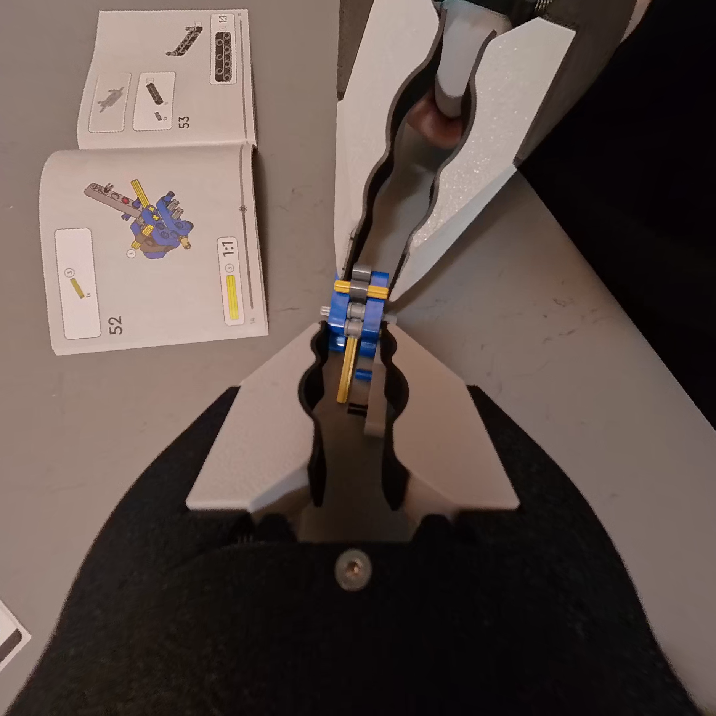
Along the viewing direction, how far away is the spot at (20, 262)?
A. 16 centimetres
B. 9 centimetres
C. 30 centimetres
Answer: A.
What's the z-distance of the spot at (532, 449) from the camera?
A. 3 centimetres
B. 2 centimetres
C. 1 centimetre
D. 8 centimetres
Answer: D.
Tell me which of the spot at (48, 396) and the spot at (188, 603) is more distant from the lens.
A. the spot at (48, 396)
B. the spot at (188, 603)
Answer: A.
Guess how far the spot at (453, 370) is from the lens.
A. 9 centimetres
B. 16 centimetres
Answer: B.
